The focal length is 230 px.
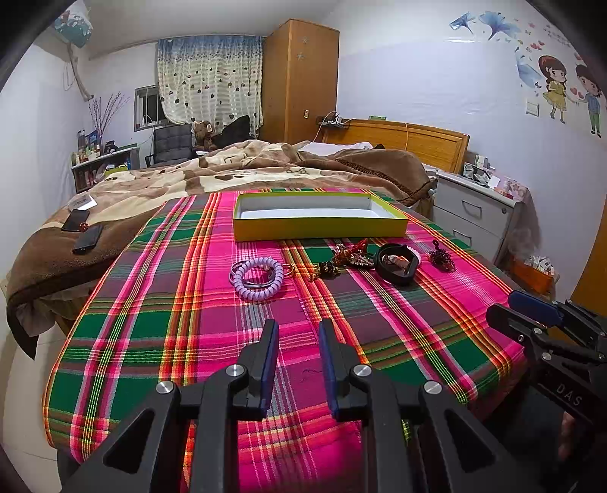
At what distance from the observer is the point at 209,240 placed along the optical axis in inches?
12.78

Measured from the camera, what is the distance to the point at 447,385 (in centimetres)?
13.8

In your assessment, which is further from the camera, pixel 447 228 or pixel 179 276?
pixel 447 228

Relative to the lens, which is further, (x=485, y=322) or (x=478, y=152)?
(x=478, y=152)

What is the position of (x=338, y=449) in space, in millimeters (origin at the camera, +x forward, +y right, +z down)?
(105, 22, 109)

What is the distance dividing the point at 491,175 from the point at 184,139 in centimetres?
273.6

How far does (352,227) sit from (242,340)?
0.241 meters

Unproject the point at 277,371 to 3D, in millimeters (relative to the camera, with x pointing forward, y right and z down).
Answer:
(155, -17, 77)

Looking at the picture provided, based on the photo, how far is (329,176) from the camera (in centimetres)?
108.8

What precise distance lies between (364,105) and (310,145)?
638mm

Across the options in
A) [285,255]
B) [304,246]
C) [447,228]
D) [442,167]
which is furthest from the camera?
[442,167]

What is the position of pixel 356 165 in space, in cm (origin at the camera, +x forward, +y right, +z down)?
(112.3, 28.9, -52.4)

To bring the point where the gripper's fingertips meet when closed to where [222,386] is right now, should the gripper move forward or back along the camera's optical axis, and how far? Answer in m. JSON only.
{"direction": "back", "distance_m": 0.063}

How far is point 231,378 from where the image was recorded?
0.072 metres

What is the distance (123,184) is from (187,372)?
115.5 centimetres

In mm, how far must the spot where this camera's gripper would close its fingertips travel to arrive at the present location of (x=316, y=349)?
55

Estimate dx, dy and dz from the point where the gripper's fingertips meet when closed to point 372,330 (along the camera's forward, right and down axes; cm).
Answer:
(6.3, 6.3, 2.3)

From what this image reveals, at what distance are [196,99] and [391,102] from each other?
2.065m

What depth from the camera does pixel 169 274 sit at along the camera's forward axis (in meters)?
0.246

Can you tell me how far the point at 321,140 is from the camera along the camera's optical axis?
2107 mm

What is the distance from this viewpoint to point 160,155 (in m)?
1.999

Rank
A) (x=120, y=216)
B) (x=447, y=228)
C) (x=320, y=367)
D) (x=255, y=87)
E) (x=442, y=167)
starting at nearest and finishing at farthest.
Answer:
1. (x=320, y=367)
2. (x=120, y=216)
3. (x=447, y=228)
4. (x=442, y=167)
5. (x=255, y=87)

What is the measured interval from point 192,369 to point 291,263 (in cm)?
17.0

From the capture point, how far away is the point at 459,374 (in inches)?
5.69

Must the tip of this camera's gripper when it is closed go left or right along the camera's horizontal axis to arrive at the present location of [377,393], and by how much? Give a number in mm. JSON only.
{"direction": "right", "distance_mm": 25}

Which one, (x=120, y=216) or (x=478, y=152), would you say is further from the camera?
(x=478, y=152)

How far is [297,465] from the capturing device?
0.095 m
